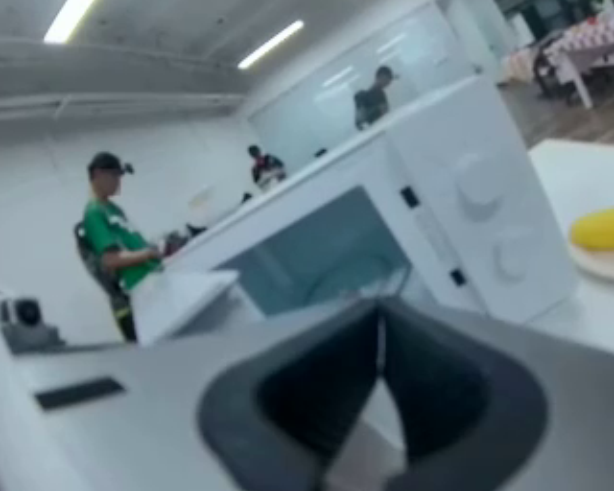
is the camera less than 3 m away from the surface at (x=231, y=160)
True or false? false
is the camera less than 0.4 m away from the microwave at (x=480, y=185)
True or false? true
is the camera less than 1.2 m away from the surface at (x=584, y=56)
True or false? false
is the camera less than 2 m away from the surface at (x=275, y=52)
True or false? false
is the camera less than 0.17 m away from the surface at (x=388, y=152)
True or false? false
